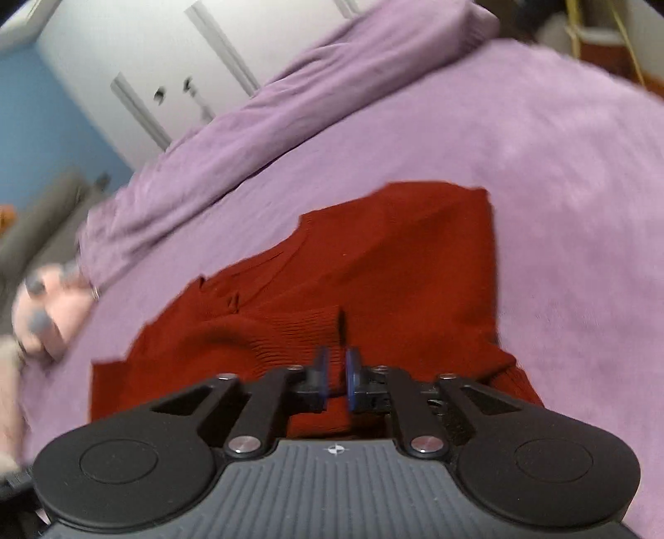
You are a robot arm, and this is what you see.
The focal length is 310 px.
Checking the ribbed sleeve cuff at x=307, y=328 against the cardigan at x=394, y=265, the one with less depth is the ribbed sleeve cuff.
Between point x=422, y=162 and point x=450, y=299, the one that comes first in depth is point x=450, y=299.
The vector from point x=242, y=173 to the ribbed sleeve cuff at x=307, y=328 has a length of 49.9 centimeters.
